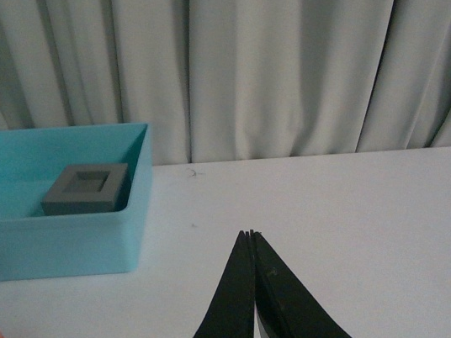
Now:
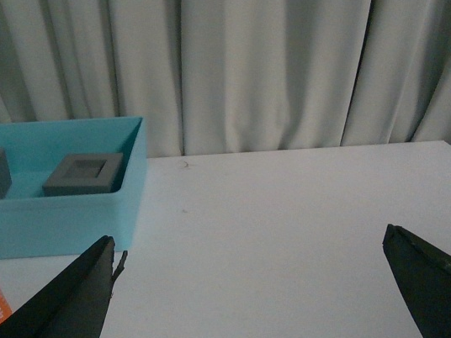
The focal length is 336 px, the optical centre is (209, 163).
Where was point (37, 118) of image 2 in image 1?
[34, 122]
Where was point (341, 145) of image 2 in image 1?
[357, 150]
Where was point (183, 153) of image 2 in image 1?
[190, 160]
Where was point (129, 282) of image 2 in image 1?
[137, 307]
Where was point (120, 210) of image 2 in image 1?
[127, 230]
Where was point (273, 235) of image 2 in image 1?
[290, 252]
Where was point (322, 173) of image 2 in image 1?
[339, 182]
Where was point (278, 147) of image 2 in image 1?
[290, 153]
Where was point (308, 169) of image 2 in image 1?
[323, 178]
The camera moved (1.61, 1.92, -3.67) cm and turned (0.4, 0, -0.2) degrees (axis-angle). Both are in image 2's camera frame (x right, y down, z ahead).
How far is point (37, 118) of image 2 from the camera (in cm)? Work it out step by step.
In image 1: (34, 122)
Lens distortion: small
Corrected for the turn = (34, 122) rotated by (-0.4, 0, 0.2) degrees = (34, 124)
Disparity in y = 124 − 118 = 6 px, too small to triangulate
Depth by eye ≈ 60.3 cm
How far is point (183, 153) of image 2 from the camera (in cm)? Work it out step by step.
In image 1: (190, 160)
Lens distortion: small
Corrected for the turn = (190, 160) rotated by (-0.4, 0, 0.2) degrees = (190, 162)
Disparity in y = 162 − 153 = 9 px, too small to triangulate
Depth by eye ≈ 68.4 cm
